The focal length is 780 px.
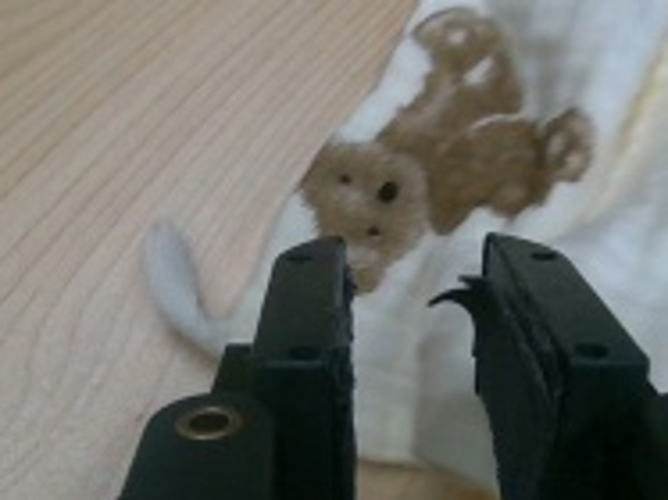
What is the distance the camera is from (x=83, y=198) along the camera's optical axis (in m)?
0.170

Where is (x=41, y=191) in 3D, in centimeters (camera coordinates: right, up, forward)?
(-6.3, 1.2, 17.1)

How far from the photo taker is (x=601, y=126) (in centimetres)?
17.1

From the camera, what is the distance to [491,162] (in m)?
0.169

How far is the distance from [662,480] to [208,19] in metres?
0.160

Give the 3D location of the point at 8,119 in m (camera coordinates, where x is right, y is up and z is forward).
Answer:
(-0.073, 0.029, 0.180)

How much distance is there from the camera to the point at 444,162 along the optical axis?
0.169m

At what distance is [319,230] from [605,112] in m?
0.068

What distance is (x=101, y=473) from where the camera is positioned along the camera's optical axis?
143 millimetres

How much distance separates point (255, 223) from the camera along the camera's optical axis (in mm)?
168

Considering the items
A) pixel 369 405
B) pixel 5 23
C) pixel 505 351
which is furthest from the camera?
pixel 5 23

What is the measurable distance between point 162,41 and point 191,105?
2.1 centimetres

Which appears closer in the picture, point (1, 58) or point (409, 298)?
point (409, 298)

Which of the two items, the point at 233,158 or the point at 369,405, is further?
the point at 233,158

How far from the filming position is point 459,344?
0.140 metres

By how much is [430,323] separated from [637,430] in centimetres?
7.4

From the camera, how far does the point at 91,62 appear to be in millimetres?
188

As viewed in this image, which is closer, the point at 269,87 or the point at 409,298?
the point at 409,298

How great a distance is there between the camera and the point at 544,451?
0.259 feet

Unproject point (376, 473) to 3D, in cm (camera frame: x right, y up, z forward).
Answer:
(0.8, -4.1, 13.9)

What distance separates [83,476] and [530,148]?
0.114 m

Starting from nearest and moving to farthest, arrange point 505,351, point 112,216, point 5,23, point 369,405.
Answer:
point 505,351, point 369,405, point 112,216, point 5,23

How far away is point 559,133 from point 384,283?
0.052 m
